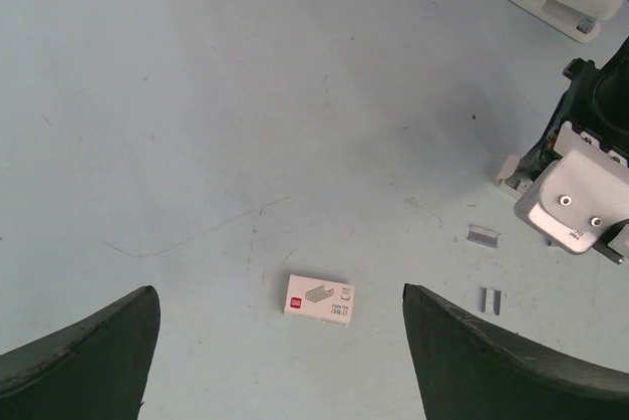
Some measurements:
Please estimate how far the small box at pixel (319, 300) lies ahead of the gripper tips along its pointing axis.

10.6cm.

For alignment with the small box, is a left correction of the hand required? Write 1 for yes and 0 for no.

0

